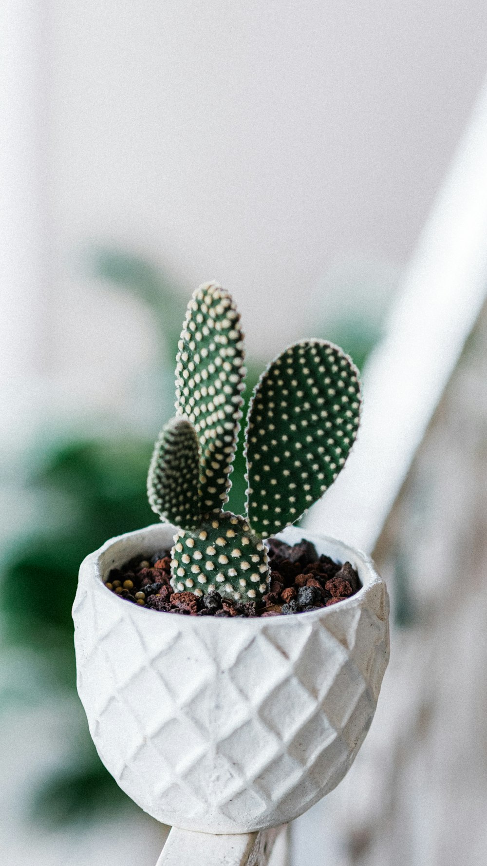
hmm, the cactus segment near column 212, row 386 or the bunny ear cactus near column 274, row 446, which one is actually larger
Return JSON. Answer: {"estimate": "bunny ear cactus"}
Depth of the white planter near column 226, row 695 from the viewer? In centimeters, please. Round it. Return JSON. Answer: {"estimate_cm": 29}
Tell me if the white planter near column 226, row 695 would slide into a 5 centimetres opening without touching the sides. Return JSON. Answer: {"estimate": false}
What distance is the bunny ear cactus near column 274, row 446 from the camera at? In centimeters, please. Round it. Return JSON. Answer: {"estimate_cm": 32}
